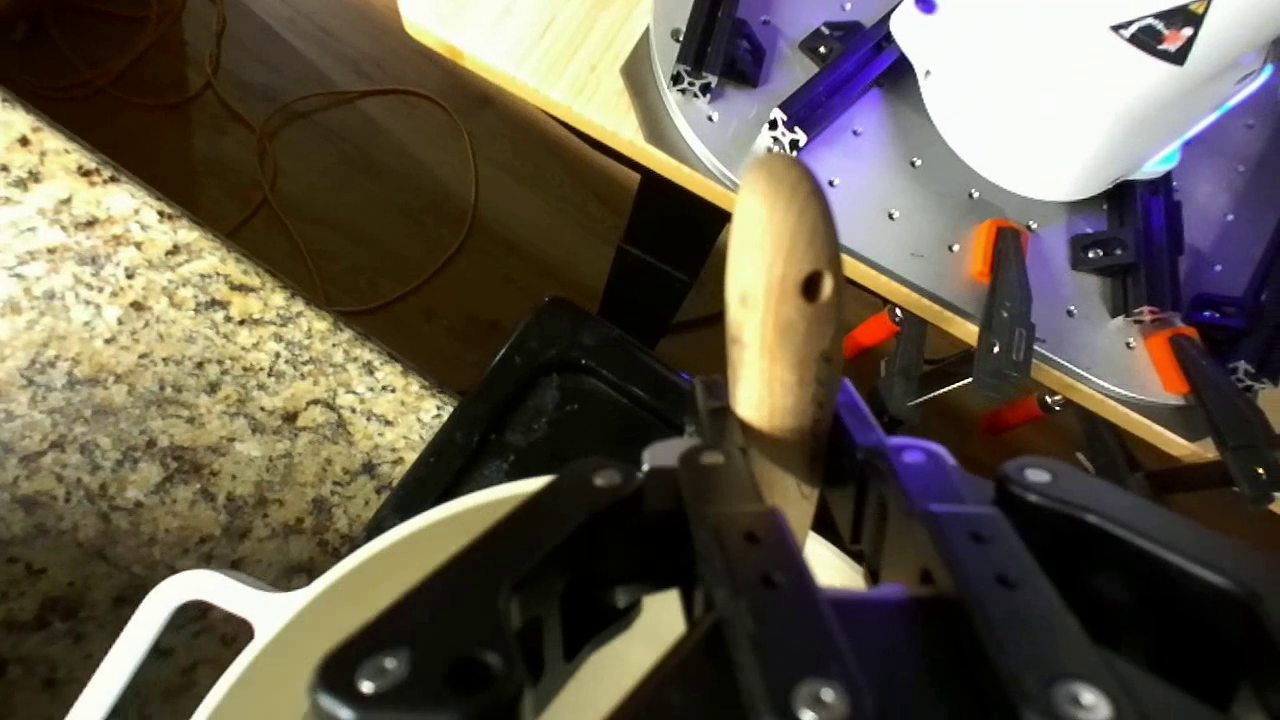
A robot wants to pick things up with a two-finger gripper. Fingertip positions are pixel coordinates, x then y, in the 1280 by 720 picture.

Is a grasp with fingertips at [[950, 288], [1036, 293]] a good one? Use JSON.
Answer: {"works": true}

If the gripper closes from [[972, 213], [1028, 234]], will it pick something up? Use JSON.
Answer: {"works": false, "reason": "slips"}

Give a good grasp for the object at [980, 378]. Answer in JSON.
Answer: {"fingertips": [[943, 290], [1041, 330]]}

